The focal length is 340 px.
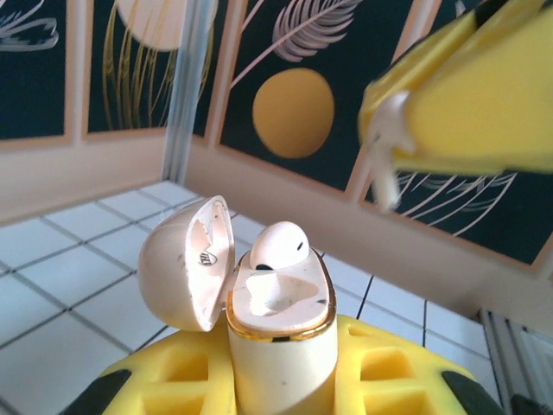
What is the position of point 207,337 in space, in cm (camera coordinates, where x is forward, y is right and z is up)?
(7.2, -1.4, -2.7)

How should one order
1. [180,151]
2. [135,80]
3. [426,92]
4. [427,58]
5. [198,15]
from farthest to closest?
[180,151]
[198,15]
[135,80]
[427,58]
[426,92]

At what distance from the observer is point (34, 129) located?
1.705 ft

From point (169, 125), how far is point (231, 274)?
0.767 m

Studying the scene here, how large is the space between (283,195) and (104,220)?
359 millimetres

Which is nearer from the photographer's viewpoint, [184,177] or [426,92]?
[426,92]

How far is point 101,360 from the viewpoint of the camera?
1.123 ft

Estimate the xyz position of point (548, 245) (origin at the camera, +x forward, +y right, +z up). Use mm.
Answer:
(575, 465, -61)

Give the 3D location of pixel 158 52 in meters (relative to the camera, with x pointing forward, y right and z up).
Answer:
(0.680, -0.233, 0.315)

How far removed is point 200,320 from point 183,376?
0.052ft

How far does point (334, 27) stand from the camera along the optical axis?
2.057 ft

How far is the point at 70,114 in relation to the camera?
1.849 feet

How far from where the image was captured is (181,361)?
6.8 centimetres

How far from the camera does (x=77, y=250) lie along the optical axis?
485mm

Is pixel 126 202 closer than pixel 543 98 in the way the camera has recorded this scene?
No

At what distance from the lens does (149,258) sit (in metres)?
0.062

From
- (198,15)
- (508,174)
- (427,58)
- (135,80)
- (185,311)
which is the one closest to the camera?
(185,311)

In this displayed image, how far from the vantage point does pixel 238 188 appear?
797 millimetres

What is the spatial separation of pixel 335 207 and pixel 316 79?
25.8 cm

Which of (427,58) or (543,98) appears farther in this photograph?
(427,58)

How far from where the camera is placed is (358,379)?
2.36 inches

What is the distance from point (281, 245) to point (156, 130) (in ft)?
2.456

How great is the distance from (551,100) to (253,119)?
0.695 meters
